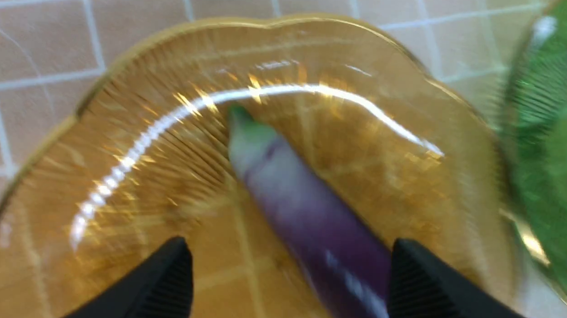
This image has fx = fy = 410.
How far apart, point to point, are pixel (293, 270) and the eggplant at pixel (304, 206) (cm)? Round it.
It's about 5 centimetres.
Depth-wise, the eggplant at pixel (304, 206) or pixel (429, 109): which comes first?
The eggplant at pixel (304, 206), I think.
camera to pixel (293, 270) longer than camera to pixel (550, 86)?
No.
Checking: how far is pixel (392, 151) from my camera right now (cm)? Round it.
23 centimetres.
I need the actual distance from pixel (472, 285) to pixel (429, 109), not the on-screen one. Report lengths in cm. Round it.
About 16 centimetres apart.
